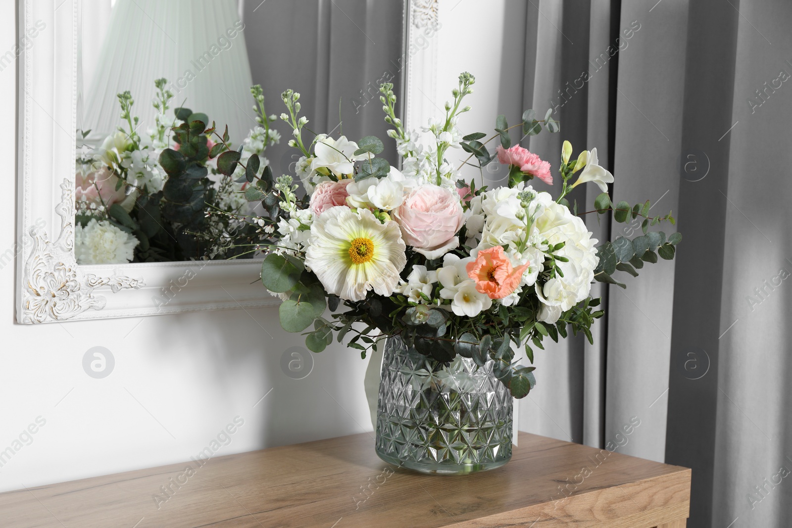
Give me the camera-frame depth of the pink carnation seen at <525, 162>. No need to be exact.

It's about 115 centimetres away.

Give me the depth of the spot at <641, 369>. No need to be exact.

It's about 154 centimetres away.

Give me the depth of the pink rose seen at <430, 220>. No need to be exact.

It's about 108 centimetres away.

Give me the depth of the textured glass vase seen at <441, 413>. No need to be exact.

It's about 117 centimetres away.

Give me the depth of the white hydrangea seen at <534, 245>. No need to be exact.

It's about 107 centimetres away.

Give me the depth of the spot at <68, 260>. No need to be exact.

It's about 115 centimetres away.

